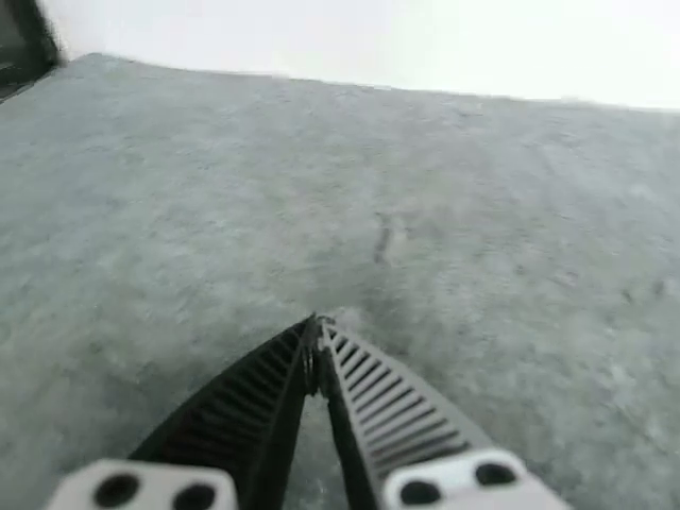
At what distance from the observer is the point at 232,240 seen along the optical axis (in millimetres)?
297

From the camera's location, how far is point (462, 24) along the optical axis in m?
0.392

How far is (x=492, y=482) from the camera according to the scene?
77 mm

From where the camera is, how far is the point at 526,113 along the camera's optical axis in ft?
1.306

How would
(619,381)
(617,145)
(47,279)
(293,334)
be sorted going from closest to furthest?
(293,334), (619,381), (47,279), (617,145)

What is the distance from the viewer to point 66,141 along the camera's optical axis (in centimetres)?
39.3

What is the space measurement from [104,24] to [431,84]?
0.338m

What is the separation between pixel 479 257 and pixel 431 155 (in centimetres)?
11.0

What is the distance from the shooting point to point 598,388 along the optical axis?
0.705 ft

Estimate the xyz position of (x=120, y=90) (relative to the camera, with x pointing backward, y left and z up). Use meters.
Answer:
(-0.458, 0.208, 0.156)

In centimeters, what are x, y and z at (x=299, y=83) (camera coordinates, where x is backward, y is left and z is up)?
(-45.7, 3.9, 16.3)

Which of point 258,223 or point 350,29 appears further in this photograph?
point 350,29

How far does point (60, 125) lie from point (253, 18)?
19.4 cm

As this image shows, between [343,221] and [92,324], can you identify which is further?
[343,221]

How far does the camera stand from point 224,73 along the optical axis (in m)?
0.480

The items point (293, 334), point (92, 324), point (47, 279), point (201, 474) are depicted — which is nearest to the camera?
point (201, 474)

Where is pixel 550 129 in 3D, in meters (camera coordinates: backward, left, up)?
(-0.378, -0.166, 0.099)

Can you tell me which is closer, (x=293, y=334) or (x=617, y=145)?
(x=293, y=334)

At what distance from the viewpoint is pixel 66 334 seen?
249mm

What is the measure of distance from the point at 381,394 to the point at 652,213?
11.00 inches

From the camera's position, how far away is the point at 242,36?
0.452 meters

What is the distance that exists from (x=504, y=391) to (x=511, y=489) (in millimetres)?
153

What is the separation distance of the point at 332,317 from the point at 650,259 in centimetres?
18.3
